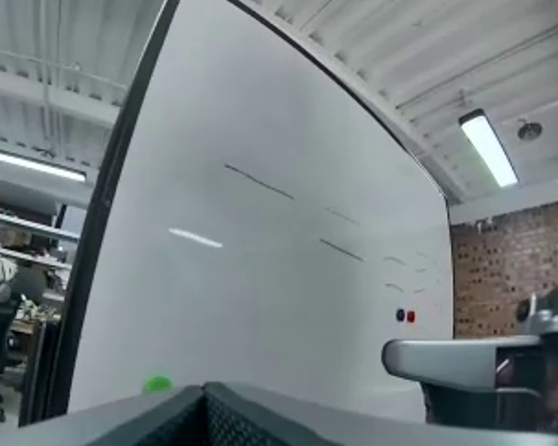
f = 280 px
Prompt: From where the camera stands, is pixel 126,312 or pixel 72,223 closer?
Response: pixel 126,312

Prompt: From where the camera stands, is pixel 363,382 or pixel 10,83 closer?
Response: pixel 363,382

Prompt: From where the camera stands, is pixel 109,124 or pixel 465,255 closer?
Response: pixel 109,124

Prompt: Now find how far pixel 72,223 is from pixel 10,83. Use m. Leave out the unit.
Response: 2.47

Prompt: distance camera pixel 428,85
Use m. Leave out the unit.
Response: 2.30

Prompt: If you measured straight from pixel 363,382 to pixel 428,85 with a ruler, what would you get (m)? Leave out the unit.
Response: 2.60

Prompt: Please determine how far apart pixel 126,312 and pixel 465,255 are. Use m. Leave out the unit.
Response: 4.32

